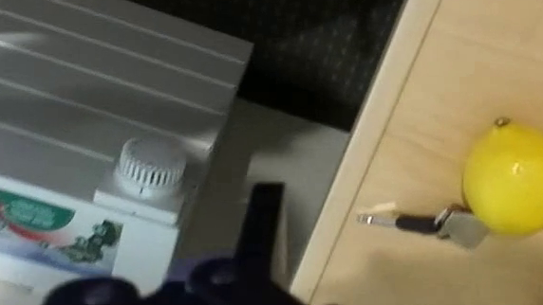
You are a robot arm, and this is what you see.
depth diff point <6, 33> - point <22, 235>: 0.186 m
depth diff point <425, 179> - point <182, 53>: -0.451 m
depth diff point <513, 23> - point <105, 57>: -0.460 m
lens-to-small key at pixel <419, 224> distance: 0.508 m
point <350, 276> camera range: 0.553 m
